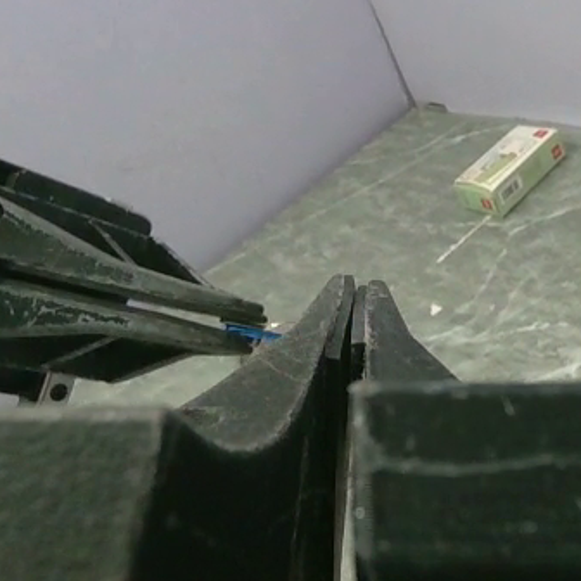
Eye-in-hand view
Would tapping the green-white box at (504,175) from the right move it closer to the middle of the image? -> yes
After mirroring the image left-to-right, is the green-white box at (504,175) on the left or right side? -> left
